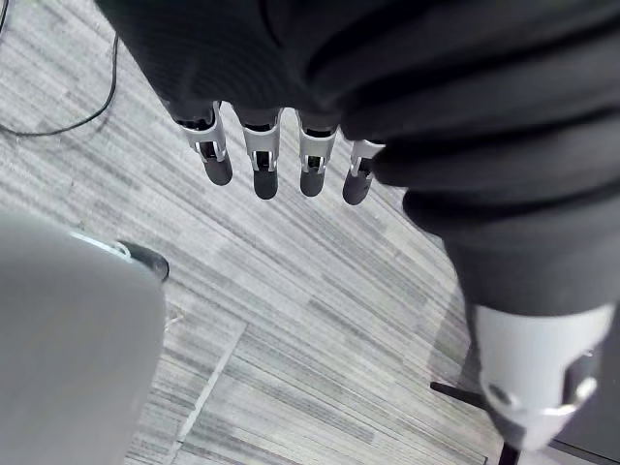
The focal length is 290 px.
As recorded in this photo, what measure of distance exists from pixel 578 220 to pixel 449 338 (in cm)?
95.4

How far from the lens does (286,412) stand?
647 millimetres

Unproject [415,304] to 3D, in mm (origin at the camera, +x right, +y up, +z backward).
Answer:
(281, -178, -840)

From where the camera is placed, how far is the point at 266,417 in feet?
2.06

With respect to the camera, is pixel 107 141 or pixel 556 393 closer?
pixel 556 393

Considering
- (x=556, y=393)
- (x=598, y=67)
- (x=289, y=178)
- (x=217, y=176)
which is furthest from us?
(x=289, y=178)

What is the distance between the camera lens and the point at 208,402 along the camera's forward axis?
0.58m

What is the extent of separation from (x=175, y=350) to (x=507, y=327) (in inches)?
24.48

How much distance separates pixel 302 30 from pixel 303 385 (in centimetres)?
72.1

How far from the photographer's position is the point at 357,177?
0.587 ft

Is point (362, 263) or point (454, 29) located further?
point (362, 263)

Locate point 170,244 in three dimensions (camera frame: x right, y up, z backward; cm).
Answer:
(-29.5, -0.3, -58.5)

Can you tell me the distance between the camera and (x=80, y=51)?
1.818ft

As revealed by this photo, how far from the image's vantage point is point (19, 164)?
50.3cm

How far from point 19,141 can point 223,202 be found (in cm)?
35.4

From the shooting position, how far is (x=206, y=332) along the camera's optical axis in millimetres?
596

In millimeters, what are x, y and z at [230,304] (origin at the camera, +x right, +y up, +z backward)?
(-185, -131, -620)

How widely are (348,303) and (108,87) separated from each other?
0.69 metres

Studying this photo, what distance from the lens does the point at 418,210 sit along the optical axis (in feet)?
0.24

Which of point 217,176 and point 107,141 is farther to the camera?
point 107,141

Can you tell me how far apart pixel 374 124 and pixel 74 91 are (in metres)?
0.72

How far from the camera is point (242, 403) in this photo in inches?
24.03

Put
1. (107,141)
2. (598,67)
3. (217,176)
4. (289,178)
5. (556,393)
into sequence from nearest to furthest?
(598,67) < (556,393) < (217,176) < (107,141) < (289,178)
